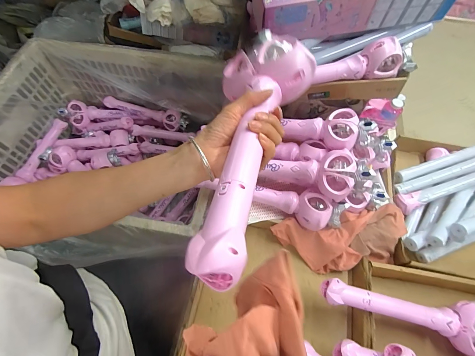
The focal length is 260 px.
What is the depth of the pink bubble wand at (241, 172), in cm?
29.7
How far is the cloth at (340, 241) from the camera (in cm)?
60.1
